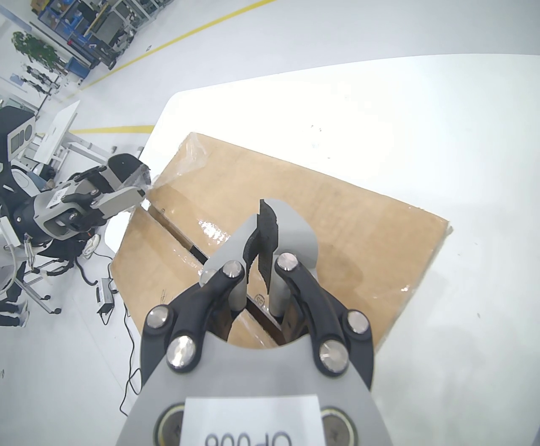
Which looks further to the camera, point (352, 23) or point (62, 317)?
point (62, 317)

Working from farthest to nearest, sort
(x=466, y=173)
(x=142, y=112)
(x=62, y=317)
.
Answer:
(x=142, y=112), (x=62, y=317), (x=466, y=173)

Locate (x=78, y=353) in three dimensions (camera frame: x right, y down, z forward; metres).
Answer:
(-1.551, 1.186, 1.532)

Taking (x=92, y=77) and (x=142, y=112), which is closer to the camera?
(x=142, y=112)

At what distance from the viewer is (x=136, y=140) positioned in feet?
7.014

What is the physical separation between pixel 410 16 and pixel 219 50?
1652mm

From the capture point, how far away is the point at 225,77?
1741 millimetres

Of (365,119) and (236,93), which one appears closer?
(365,119)

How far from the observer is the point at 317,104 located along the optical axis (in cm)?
40.0

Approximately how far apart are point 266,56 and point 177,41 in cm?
187.4

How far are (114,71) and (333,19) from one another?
4.211 meters

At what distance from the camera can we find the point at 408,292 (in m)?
0.106

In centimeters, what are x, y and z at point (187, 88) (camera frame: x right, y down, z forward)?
(-76.4, -123.5, 198.0)

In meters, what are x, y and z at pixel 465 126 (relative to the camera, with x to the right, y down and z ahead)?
(0.285, -0.120, 0.260)

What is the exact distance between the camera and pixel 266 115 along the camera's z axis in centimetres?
46.3

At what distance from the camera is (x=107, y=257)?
1.736 metres

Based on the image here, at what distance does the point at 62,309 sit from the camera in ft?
6.119

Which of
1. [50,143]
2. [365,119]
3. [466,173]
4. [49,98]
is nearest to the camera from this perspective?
[466,173]

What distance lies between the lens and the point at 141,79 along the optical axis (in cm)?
272.2

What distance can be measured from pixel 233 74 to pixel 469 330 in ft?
6.711

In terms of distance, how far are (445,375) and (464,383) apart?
0.019 metres

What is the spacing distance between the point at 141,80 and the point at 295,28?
2364mm

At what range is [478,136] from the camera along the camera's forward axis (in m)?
0.248
